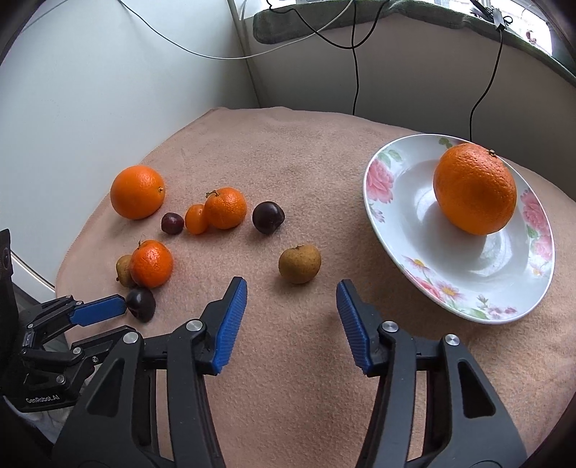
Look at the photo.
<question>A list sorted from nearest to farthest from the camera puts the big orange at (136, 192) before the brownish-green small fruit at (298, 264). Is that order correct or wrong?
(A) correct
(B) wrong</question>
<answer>B</answer>
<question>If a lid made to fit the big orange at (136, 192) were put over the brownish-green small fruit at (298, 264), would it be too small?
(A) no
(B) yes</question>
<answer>A</answer>
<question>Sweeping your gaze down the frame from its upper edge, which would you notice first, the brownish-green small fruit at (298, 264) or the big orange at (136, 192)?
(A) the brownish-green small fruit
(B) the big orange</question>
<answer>B</answer>
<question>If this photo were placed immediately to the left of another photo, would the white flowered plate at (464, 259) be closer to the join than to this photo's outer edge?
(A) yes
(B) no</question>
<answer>A</answer>
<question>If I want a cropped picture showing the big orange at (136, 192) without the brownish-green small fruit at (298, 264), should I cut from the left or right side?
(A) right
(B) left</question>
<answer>A</answer>
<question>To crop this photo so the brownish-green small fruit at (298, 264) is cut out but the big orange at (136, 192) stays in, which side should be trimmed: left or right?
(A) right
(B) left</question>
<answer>A</answer>
